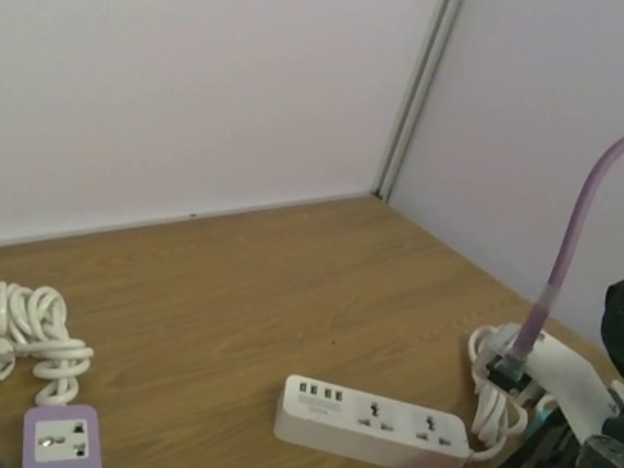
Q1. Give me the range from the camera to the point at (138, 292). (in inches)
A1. 24

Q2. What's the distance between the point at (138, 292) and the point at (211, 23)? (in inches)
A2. 12

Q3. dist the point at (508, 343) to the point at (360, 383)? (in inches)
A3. 10

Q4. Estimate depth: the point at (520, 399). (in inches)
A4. 13

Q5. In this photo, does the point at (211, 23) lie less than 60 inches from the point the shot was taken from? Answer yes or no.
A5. Yes.

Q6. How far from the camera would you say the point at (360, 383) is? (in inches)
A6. 23

